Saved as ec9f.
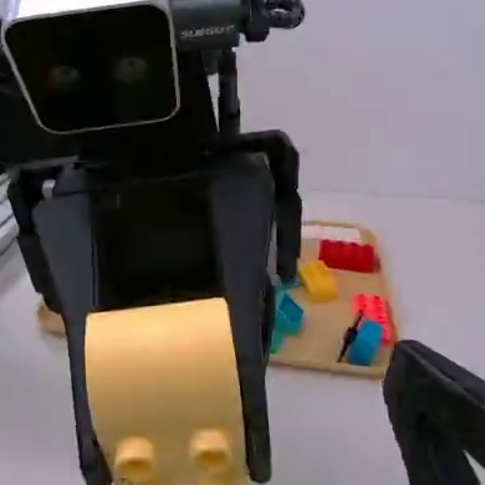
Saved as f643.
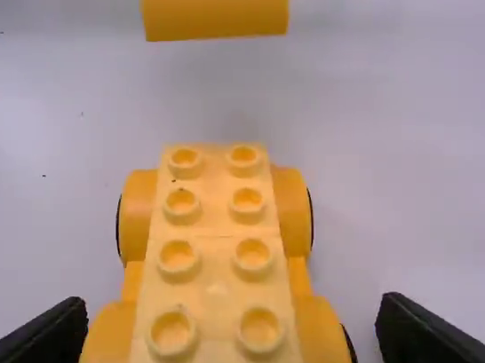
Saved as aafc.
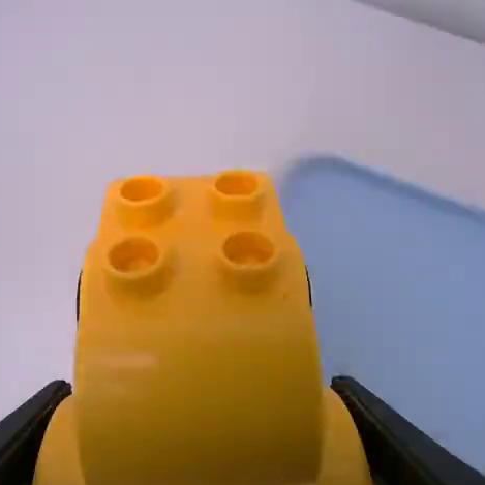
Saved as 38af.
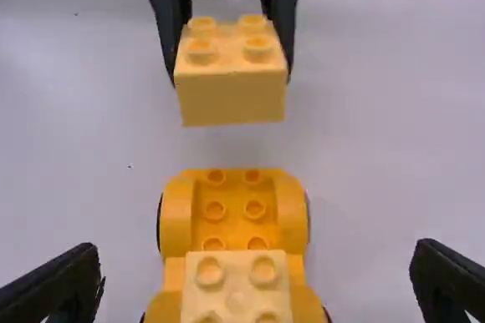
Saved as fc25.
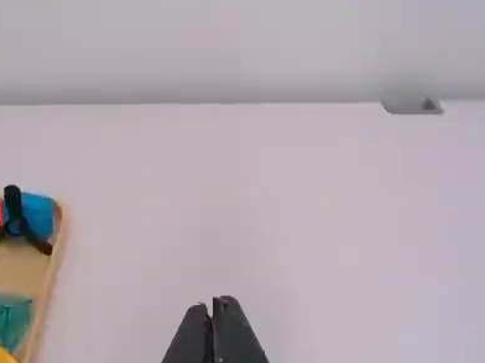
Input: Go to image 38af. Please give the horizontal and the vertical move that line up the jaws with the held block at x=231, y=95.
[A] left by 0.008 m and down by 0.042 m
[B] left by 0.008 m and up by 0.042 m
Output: [B] left by 0.008 m and up by 0.042 m
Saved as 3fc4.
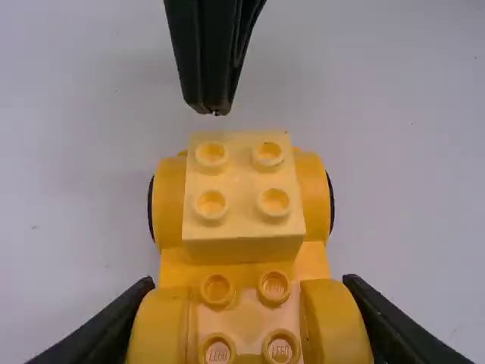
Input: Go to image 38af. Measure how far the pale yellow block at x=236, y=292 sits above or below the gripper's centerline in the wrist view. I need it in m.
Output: Down by 0.012 m.
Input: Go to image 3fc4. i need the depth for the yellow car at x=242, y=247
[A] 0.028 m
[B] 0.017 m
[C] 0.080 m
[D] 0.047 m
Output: [C] 0.080 m
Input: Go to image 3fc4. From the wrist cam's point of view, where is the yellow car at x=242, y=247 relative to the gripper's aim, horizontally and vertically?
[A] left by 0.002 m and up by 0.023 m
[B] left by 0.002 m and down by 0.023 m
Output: [A] left by 0.002 m and up by 0.023 m
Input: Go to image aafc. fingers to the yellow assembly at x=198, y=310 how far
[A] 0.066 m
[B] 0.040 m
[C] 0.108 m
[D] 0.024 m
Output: [B] 0.040 m
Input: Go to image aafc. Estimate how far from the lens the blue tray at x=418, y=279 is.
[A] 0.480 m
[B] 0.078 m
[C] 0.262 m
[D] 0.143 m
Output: [C] 0.262 m
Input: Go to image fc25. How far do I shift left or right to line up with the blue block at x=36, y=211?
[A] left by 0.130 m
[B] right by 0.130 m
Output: [A] left by 0.130 m
